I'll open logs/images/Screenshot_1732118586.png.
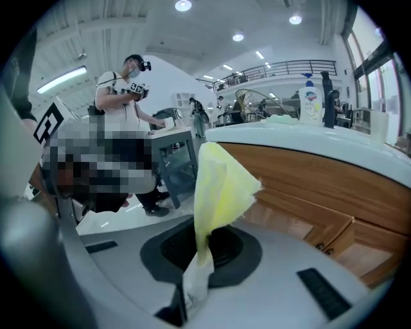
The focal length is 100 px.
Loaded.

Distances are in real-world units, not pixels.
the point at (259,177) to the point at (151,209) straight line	110 centimeters
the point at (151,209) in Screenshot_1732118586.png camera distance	90 centimeters
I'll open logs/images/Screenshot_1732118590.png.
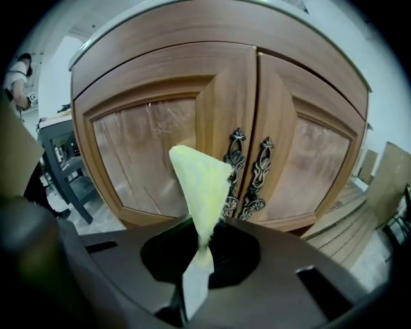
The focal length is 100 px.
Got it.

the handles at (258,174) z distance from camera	10 centimeters
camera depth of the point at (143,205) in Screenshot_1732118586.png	87 centimeters
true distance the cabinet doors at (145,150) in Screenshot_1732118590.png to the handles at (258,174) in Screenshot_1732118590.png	13 centimeters
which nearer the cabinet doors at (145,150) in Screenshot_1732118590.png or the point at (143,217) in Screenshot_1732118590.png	the cabinet doors at (145,150) in Screenshot_1732118590.png
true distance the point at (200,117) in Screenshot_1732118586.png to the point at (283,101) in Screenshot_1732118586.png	439 centimeters
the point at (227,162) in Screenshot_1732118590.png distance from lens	9 centimeters
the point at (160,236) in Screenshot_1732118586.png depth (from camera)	6 centimeters
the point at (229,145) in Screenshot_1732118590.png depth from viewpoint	9 centimeters
